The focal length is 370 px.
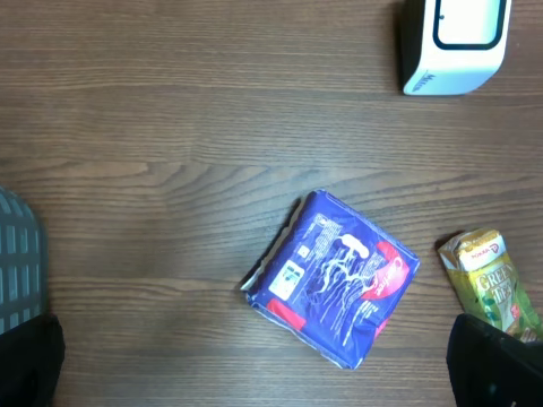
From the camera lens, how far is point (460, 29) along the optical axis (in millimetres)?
377

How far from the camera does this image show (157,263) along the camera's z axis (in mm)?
383

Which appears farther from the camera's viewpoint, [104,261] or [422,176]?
[422,176]

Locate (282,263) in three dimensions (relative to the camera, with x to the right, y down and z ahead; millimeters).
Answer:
(9, 56, 343)

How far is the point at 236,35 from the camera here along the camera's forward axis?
1.389ft

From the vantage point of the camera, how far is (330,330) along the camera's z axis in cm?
33.6

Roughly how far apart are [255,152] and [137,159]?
0.129 m

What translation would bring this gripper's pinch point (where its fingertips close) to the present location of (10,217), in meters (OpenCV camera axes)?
(-0.205, -0.023, 0.189)

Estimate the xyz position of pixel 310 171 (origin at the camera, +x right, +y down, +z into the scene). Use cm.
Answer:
(4.3, -3.6, 41.5)

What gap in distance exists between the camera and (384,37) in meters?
0.445

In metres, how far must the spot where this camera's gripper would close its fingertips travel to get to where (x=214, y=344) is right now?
0.313

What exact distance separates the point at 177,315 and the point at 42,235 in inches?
6.28

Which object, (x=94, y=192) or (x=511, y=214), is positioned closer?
(x=94, y=192)

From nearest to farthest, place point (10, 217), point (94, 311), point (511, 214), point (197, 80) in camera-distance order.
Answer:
1. point (10, 217)
2. point (94, 311)
3. point (197, 80)
4. point (511, 214)

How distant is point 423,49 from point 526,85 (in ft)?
0.577

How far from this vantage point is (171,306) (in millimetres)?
380

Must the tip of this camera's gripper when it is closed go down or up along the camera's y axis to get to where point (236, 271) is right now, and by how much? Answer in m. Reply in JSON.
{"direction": "down", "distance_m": 0.039}

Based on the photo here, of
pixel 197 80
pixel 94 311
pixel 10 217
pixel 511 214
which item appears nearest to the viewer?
pixel 10 217

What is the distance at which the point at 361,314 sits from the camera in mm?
342

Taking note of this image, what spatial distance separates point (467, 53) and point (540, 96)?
0.150 meters

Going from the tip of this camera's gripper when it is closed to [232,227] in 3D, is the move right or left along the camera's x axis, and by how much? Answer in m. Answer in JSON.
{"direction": "left", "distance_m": 0.036}

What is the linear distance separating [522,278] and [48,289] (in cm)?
52.1

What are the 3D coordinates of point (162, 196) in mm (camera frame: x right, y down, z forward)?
(-119, -8, 392)

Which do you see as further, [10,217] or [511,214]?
[511,214]

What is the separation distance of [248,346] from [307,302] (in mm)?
96

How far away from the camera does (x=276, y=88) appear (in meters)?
0.421

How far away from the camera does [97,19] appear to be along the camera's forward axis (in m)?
0.406
